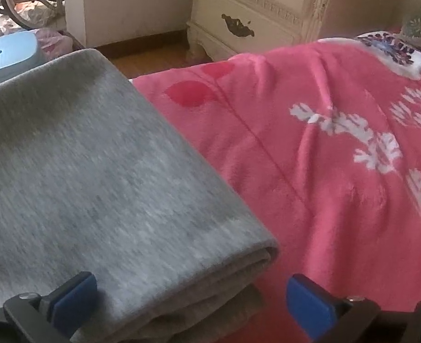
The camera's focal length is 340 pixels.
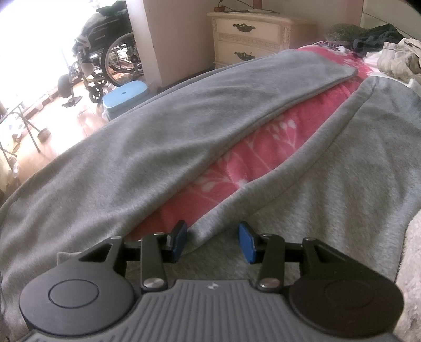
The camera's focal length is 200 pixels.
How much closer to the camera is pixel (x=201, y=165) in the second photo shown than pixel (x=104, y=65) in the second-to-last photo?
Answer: 3.8 cm
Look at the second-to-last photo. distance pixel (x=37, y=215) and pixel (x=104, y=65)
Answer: ~12.2 cm
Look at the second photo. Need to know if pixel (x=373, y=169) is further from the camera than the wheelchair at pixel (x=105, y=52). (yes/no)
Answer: no
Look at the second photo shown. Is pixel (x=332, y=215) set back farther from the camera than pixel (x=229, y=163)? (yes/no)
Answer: no
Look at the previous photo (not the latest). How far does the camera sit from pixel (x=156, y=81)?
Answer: ~34.0 cm
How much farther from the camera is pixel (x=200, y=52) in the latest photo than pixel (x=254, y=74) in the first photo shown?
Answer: 78.8 cm
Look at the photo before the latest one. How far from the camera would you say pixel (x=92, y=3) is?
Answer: ~107.6 cm
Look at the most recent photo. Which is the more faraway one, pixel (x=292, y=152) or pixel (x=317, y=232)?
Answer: pixel (x=292, y=152)
